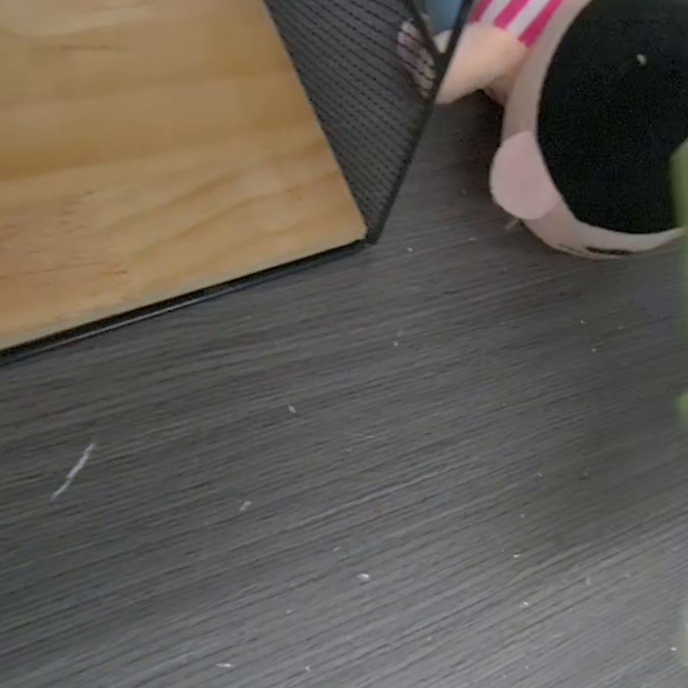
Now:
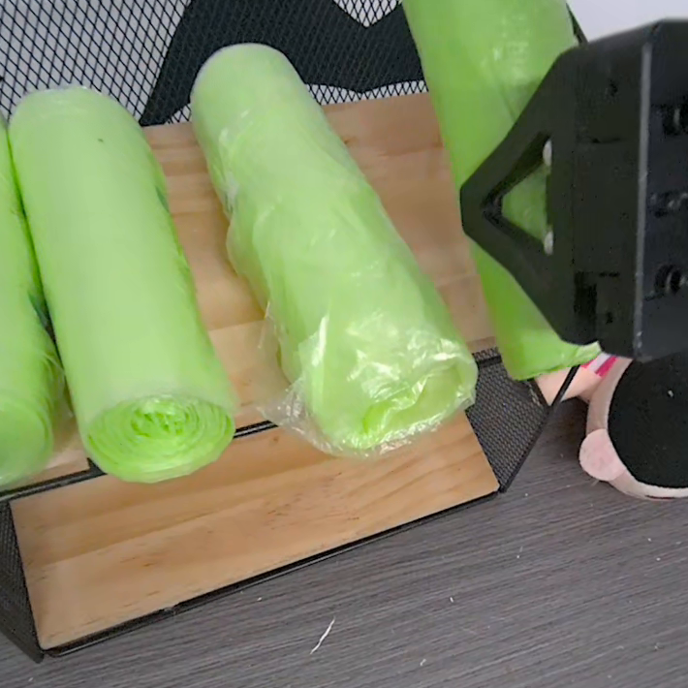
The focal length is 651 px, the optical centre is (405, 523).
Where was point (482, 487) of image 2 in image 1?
[340, 231]
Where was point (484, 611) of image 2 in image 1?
[342, 426]
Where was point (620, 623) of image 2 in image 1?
[539, 440]
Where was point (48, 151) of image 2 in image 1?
out of view
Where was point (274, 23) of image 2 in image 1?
out of view
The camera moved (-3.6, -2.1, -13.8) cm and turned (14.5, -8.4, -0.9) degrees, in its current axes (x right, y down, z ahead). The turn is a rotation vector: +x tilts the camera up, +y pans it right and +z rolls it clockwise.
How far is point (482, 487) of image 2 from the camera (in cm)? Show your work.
Same point in image 1: (340, 231)
Lens distortion: small, but non-square pixels can throw off triangulation
Depth ≈ 43.4 cm
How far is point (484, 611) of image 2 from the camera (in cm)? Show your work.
Same point in image 1: (342, 426)
Lens distortion: small
With the camera's turn undone = (342, 426) rotated by (-14.5, 8.4, 0.9) degrees = (438, 592)
Disparity in x = 438 - 484 = -46 px
Pixels from centre = 438 - 405 = 33 px
Depth = (focal length · move right - pixels from centre · move ahead) / disparity = (651 · (-3.6) - 33 · (-13.8)) / (-46) = (-2343.6 - (-455.4)) / (-46) = -1888.2 / (-46) = 41.0 cm
